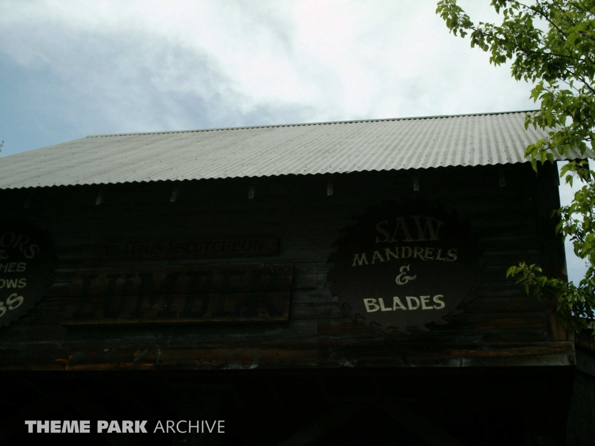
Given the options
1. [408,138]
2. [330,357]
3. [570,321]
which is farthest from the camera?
[408,138]

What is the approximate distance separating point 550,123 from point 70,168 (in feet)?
24.8

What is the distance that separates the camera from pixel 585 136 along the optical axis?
5.79 metres

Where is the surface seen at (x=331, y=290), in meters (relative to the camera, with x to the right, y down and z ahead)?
(0.42, 0.83, 7.75)

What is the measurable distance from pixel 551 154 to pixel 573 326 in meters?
1.77

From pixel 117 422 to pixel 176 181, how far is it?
339cm

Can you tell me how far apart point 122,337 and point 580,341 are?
6.55 meters

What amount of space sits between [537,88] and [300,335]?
12.5 ft

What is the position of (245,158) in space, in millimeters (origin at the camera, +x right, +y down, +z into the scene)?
(-838, -1044, 10156)

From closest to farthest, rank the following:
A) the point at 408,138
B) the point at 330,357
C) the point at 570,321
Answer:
the point at 570,321 < the point at 330,357 < the point at 408,138

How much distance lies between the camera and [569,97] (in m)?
5.89

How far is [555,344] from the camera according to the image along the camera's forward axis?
6797 millimetres

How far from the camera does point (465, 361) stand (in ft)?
22.7

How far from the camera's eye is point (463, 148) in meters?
8.70

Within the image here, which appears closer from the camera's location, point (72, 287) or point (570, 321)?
point (570, 321)

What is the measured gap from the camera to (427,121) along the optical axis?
45.2 ft

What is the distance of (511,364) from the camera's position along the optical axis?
6.79 m

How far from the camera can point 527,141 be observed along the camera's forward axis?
8.70 metres

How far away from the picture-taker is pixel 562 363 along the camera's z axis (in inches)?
263

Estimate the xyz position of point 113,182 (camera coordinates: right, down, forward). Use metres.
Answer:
(-2.42, -0.54, 8.30)

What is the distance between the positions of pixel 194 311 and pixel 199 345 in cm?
44

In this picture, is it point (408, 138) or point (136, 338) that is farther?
point (408, 138)

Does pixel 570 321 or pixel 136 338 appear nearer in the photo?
pixel 570 321
